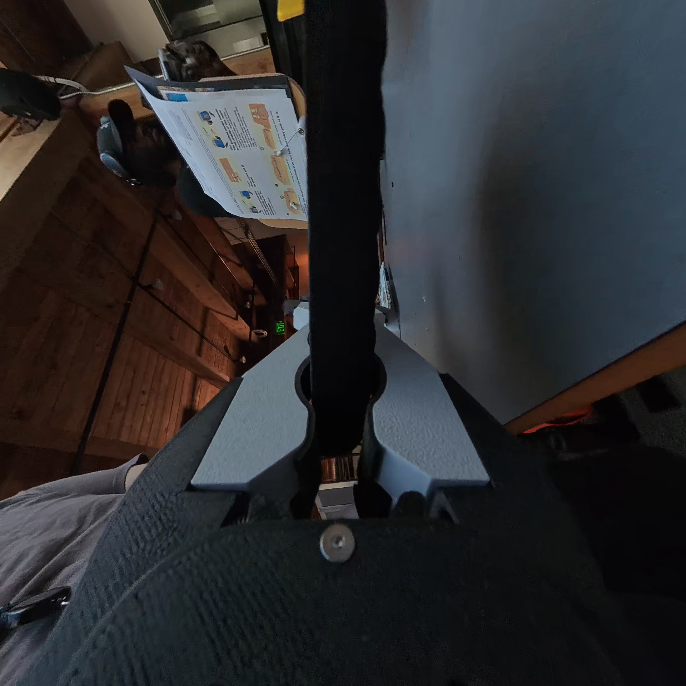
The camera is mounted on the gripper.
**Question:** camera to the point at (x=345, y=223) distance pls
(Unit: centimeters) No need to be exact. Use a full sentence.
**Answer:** The camera is separated from the point at (x=345, y=223) by 8 cm.

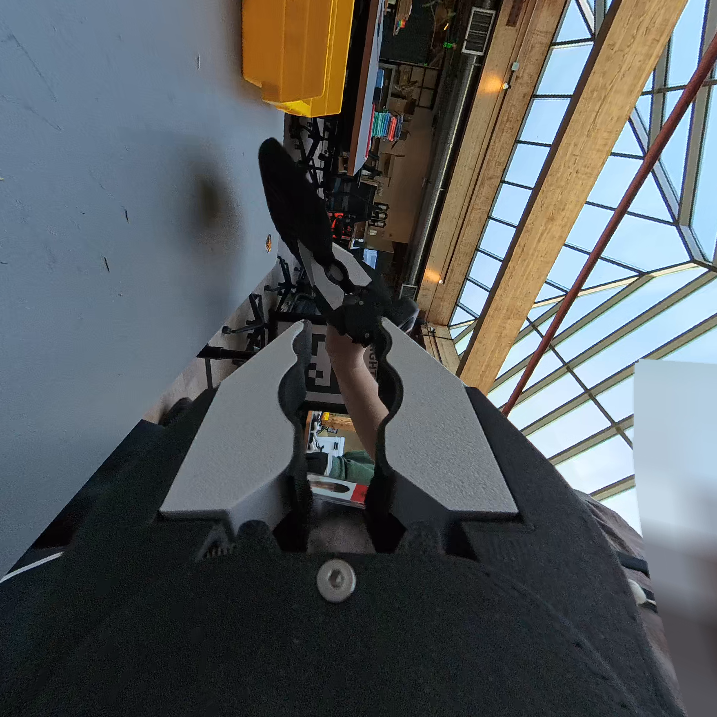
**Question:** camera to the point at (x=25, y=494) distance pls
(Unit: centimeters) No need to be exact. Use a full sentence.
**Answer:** The camera is separated from the point at (x=25, y=494) by 20 cm.

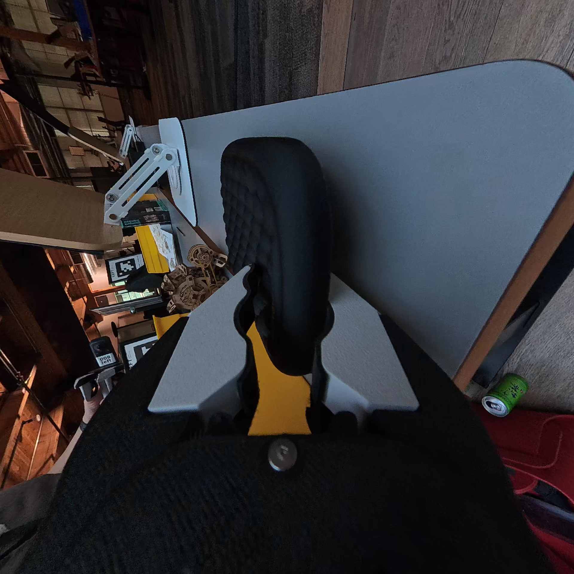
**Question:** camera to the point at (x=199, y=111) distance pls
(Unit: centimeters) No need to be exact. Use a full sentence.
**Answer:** The camera is separated from the point at (x=199, y=111) by 245 cm.

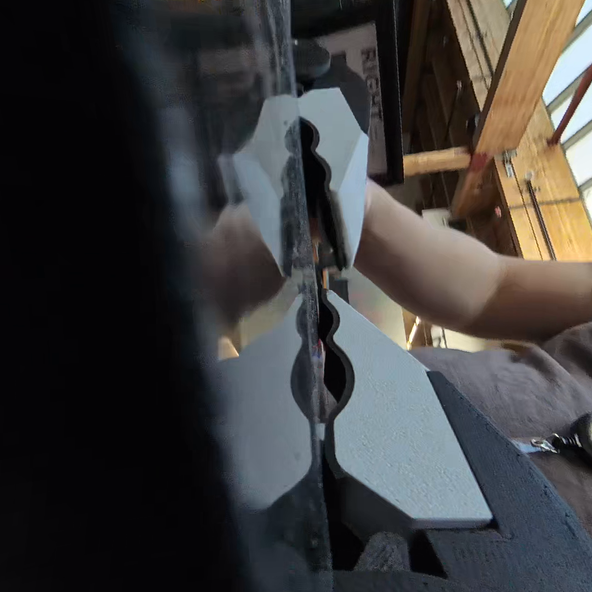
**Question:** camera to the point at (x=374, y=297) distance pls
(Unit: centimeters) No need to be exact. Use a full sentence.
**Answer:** The camera is separated from the point at (x=374, y=297) by 438 cm.

